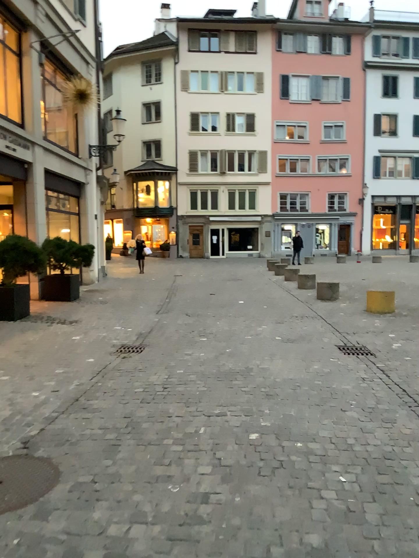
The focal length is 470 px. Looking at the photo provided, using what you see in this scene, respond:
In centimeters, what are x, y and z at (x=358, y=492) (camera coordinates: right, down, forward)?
(82, 120, 255)

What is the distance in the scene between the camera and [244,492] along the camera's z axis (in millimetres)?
2562

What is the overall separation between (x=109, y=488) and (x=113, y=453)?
0.46m

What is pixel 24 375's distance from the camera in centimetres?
497

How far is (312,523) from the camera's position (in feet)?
7.44

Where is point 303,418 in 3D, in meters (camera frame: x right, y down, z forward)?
(0.75, 1.15, 3.67)

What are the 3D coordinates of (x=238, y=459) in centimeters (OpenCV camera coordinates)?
(19, 119, 296)

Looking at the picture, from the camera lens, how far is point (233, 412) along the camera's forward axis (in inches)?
151

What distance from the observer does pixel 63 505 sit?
251cm

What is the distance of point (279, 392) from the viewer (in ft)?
14.2

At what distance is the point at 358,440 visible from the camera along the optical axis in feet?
10.7

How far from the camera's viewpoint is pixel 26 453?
10.5ft

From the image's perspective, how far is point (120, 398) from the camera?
425cm

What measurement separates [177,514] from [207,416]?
4.56 feet
